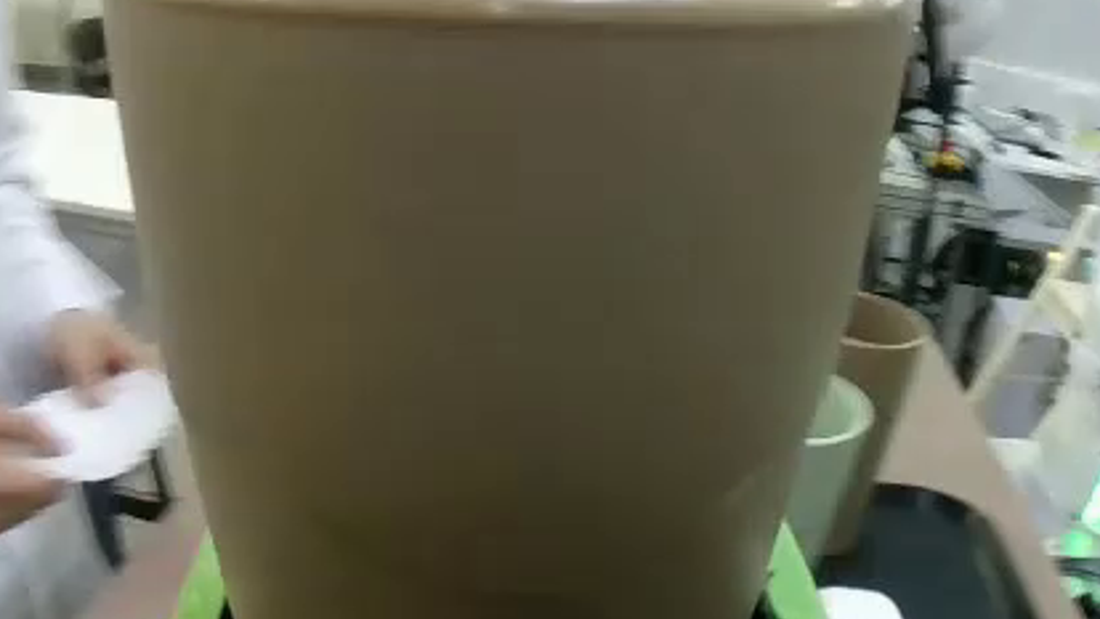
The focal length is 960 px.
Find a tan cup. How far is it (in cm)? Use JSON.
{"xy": [503, 205], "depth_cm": 6.2}
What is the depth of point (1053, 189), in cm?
219.4
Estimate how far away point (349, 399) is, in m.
0.071
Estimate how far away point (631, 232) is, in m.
0.064
